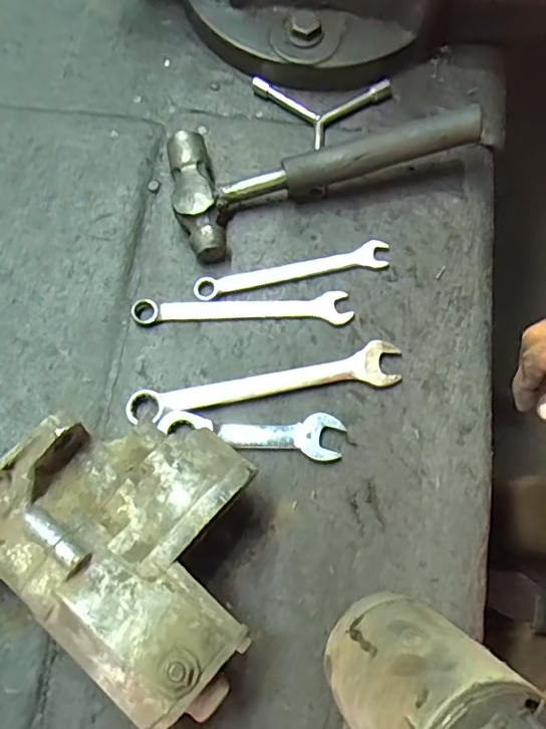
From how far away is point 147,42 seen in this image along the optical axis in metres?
0.54

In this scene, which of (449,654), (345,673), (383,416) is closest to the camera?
(449,654)

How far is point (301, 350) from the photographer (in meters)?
0.45

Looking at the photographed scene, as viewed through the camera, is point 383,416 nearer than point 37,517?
No

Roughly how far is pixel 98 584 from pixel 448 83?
49.7 cm

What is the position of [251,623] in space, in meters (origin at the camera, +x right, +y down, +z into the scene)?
(-0.014, 0.173, 0.386)

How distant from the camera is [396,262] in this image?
0.47m

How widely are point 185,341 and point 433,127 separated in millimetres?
250

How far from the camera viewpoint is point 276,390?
0.43 m

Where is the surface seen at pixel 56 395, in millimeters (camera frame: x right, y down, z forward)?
(-159, 23, 424)

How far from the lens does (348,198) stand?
48.6 cm

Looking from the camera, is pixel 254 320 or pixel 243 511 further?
pixel 254 320

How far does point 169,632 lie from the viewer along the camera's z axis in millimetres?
304

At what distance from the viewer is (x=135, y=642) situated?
29.9 centimetres

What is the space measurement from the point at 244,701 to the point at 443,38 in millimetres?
561

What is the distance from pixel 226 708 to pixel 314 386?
22.3cm

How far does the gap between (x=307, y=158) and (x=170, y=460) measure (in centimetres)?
25.7

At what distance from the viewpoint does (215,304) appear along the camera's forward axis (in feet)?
1.47

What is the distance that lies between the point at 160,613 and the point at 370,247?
310 mm

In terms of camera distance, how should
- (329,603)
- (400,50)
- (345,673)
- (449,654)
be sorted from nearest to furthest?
(449,654) < (345,673) < (329,603) < (400,50)

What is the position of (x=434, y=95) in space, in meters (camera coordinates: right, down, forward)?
(0.145, -0.242, 0.519)

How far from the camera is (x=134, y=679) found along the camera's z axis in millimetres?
296

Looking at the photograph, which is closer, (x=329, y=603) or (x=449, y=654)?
(x=449, y=654)
